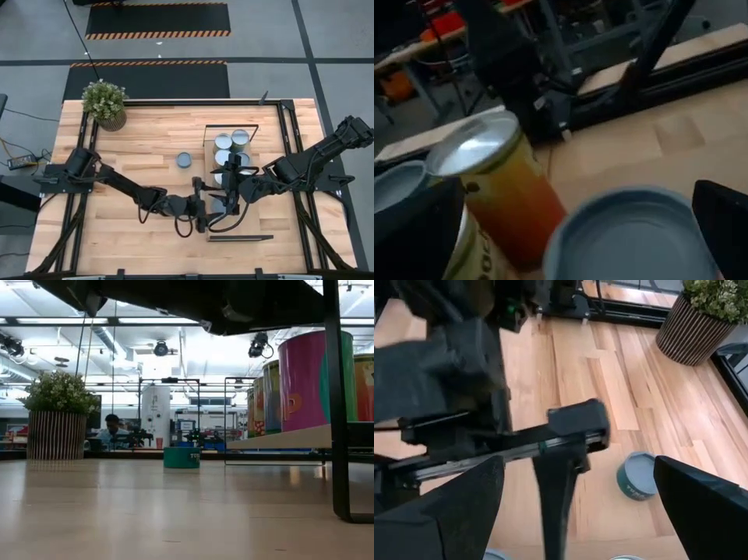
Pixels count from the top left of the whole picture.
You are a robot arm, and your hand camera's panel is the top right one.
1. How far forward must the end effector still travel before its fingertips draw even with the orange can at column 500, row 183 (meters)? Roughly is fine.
0.08
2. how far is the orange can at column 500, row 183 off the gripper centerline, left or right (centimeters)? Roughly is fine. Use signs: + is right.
-4
